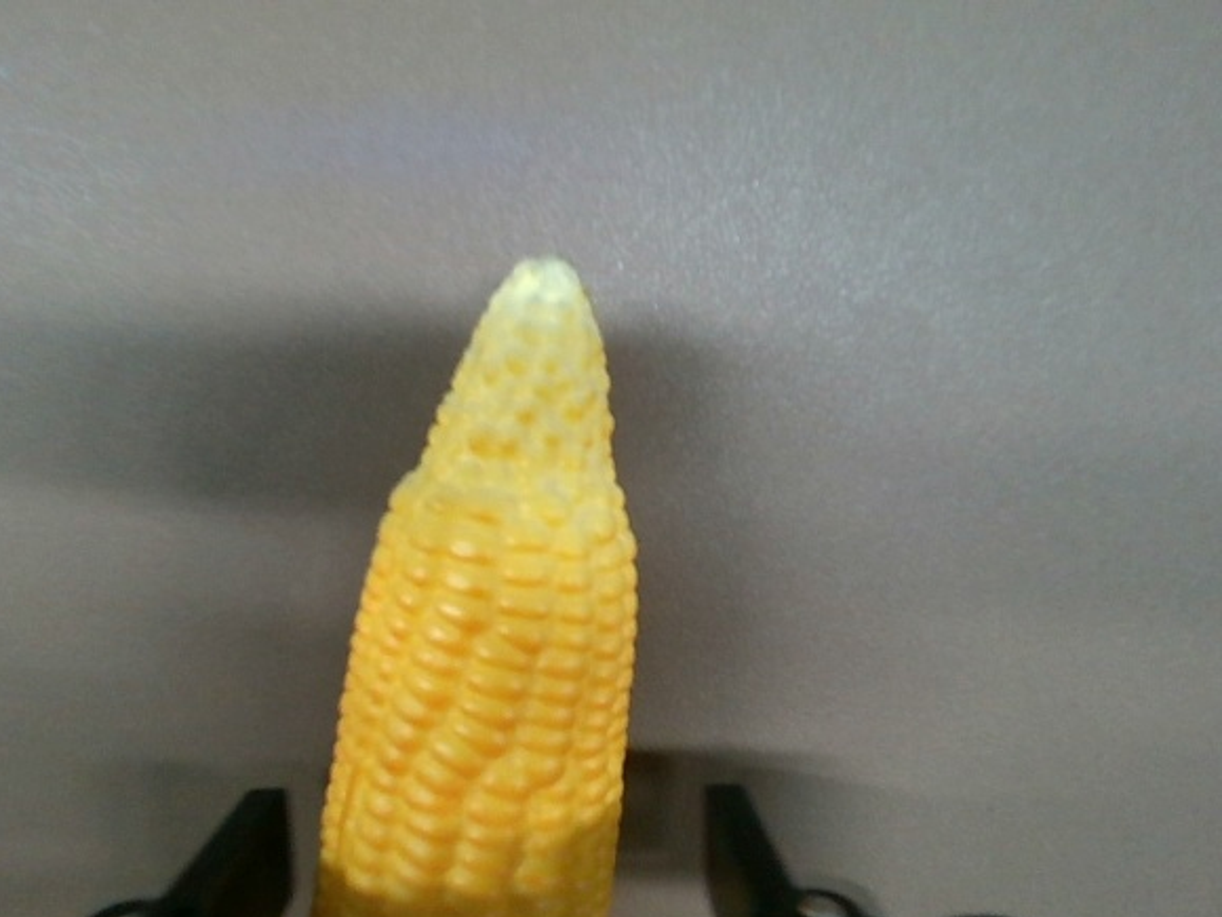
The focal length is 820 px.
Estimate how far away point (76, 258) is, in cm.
13.5
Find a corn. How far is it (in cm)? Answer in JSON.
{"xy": [506, 612], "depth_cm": 10.5}
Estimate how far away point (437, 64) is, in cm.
12.6
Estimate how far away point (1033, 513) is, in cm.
13.6
